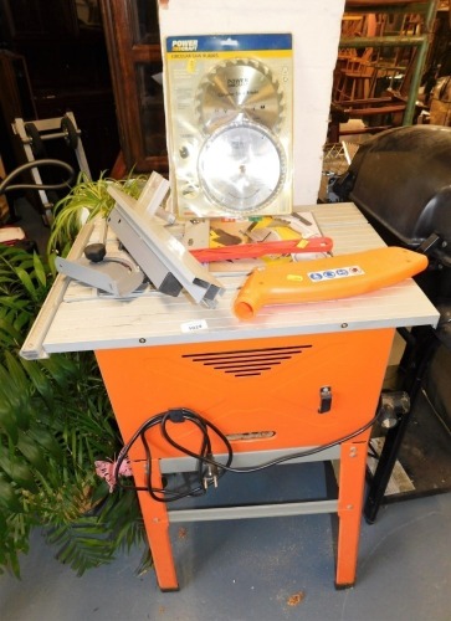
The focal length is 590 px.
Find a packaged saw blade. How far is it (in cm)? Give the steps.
Location: (230, 124)
Edge pixels: (227, 35), (232, 216)
Size in pixels = √((232 − 227)² + (216 − 35)²) = 181 px
Physical size ≈ 34.2 cm
Distance from the camera = focal length × physical size / size in pixels = 590 × 34.2 / 181 = 111.5 cm
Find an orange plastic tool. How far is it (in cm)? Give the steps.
Location: (326, 278)
Edge pixels: (236, 298), (425, 258)
Size in pixels = √((425 − 236)² + (298 − 258)²) = 193 px
Physical size ≈ 30.5 cm
Distance from the camera = focal length × physical size / size in pixels = 590 × 30.5 / 193 = 93.2 cm
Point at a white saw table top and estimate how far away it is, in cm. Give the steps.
Location: (219, 322)
Edge pixels: (29, 337), (413, 281)
Size in pixels = √((413 − 29)² + (337 − 281)²) = 388 px
Physical size ≈ 61.1 cm
Distance from the camera = focal length × physical size / size in pixels = 590 × 61.1 / 388 = 92.9 cm
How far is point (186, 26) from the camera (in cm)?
113.3
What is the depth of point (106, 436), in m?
1.390
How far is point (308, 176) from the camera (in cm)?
132.8
